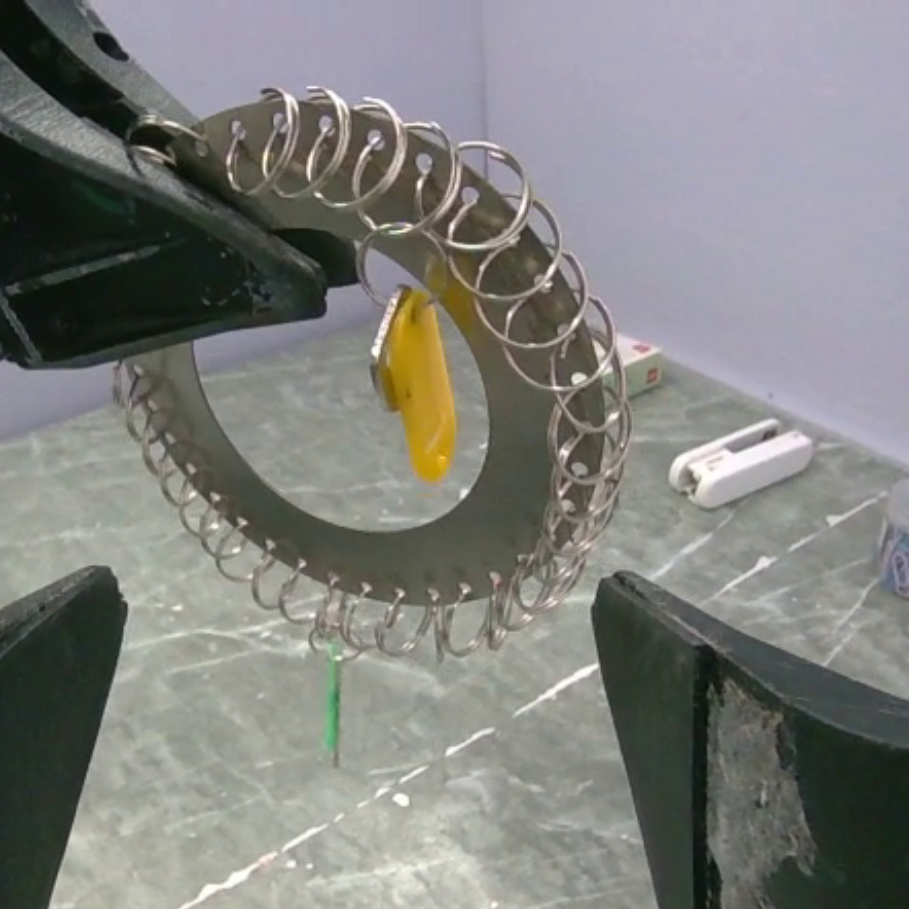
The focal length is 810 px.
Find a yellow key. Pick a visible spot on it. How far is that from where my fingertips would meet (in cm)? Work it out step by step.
Where the fingertips would meet: pixel (370, 579), depth ≈ 14.9 cm
Yellow key: pixel (426, 402), depth ≈ 17.1 cm
Ahead = object depth - fingertip depth = 17.1 - 14.9 = 2.2 cm
Right of the fingertips ≈ 1.1 cm
Down from the fingertips ≈ -3.5 cm
Straight-line distance = √(ahead² + right² + down²) = √(2.2² + 1.1² + (-3.5)²) = 4.3 cm
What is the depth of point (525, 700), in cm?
44.0
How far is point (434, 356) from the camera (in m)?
0.170
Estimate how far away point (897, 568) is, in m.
0.478
